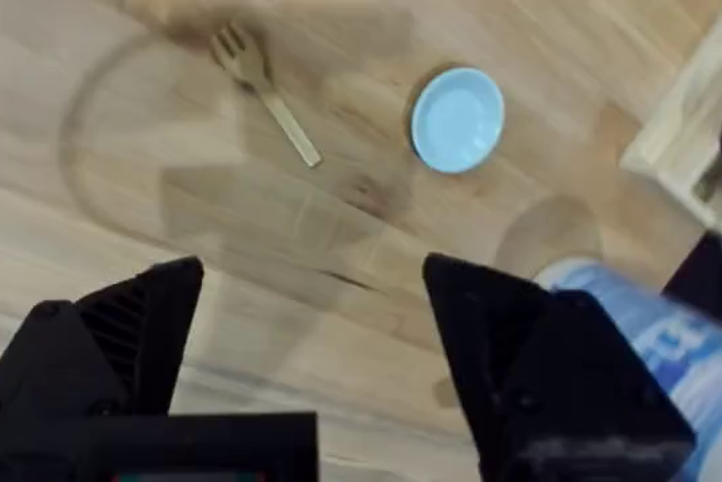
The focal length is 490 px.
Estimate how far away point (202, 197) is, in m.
0.358
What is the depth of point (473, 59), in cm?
38.1
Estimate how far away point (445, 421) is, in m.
0.514
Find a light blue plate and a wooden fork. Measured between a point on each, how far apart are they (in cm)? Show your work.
Light blue plate: pixel (459, 109), depth ≈ 38.7 cm
Wooden fork: pixel (237, 51), depth ≈ 32.6 cm
Gap in the image plane ≈ 16.8 cm
Depth gap = 38.7 - 32.6 = 6.1 cm
Total distance = √(gap in the image plane² + depth gap²) = √(16.8² + 6.1²) = 17.9 cm
